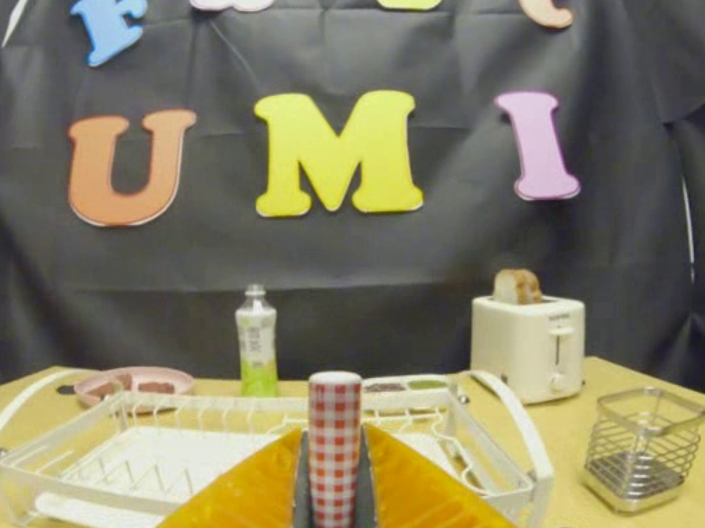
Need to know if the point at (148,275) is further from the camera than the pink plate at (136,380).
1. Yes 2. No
1. Yes
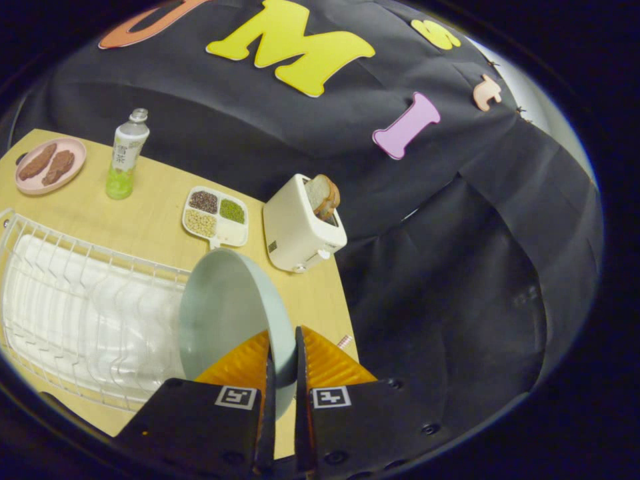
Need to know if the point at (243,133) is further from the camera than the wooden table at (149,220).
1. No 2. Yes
2. Yes
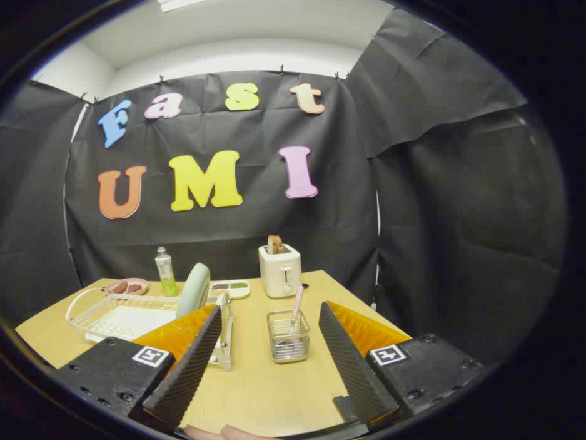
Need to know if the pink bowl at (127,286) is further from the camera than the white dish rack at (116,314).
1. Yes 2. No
1. Yes
